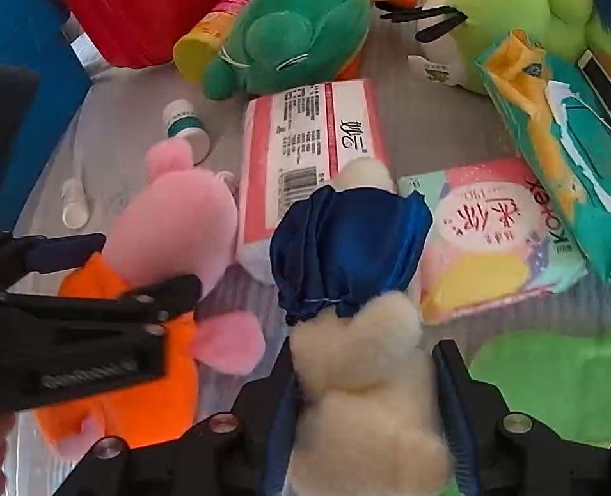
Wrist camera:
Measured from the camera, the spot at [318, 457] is 0.090 meters away.
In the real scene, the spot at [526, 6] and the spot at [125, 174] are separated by 0.343 meters, point to point.
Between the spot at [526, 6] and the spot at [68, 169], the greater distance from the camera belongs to the spot at [68, 169].
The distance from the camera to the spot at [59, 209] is 0.348 meters.
